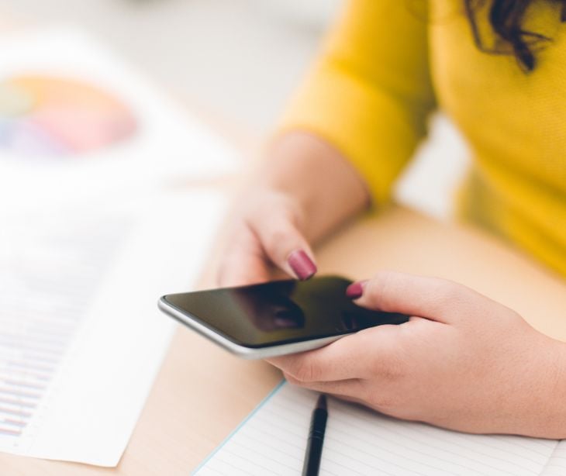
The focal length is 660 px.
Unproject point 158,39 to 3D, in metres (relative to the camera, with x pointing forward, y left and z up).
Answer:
(1.82, 0.34, 0.54)

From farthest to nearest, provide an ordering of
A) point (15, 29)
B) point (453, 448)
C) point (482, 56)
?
1. point (15, 29)
2. point (482, 56)
3. point (453, 448)

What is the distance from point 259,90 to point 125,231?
3.65 ft

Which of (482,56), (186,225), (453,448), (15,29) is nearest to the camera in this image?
(453,448)

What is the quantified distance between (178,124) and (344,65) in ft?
0.70

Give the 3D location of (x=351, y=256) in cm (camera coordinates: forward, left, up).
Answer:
(62, -6, -2)

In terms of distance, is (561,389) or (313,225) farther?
(313,225)

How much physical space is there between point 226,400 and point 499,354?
19cm

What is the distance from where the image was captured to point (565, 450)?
1.46 ft

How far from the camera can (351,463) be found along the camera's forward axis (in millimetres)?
428

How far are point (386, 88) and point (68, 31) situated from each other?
486 mm

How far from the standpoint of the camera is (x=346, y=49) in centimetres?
69

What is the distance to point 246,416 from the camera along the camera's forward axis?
1.51 feet

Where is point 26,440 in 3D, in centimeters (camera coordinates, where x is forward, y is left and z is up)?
(43, 17, -13)

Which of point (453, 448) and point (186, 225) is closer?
point (453, 448)

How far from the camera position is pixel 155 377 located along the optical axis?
1.59 feet

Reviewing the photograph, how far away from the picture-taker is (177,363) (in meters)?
0.50

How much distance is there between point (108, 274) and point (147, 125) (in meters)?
0.25

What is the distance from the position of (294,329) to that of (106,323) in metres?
0.18

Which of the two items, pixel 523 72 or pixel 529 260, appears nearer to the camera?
pixel 523 72

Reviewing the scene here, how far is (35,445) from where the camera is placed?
1.41 feet

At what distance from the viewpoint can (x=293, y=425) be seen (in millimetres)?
453

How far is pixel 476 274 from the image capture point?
0.59 meters
